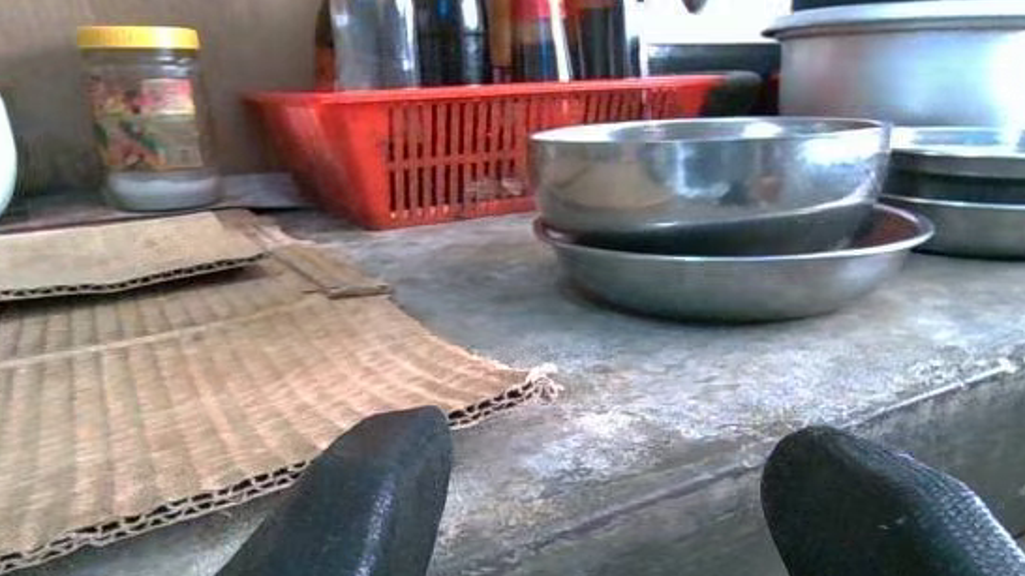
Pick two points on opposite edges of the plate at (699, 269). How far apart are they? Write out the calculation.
Real span ≈ 13.1 cm
Edge pixels: (564, 276), (905, 259)
Apparent span = √((905 - 564)² + (276 - 259)²) = 341 px
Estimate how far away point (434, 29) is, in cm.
50.8
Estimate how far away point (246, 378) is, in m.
0.230
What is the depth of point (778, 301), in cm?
27.2
